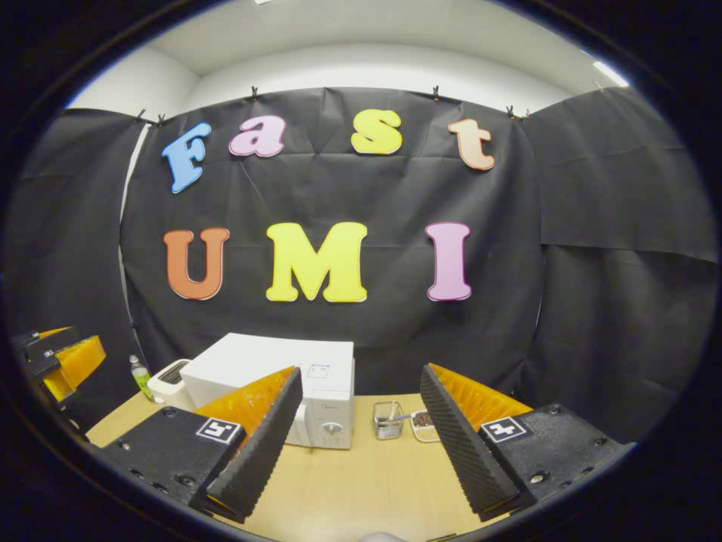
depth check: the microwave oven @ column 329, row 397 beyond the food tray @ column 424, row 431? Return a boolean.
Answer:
false
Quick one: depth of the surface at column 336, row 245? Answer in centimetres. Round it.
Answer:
80 cm from the camera.
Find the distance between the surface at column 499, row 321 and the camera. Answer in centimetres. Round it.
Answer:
It's roughly 82 cm from the lens.
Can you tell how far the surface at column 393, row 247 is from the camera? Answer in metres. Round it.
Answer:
Roughly 0.80 m from the viewpoint.
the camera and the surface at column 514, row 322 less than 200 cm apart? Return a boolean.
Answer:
true
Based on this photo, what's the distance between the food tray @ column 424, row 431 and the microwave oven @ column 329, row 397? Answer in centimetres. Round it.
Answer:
Close to 35 cm.
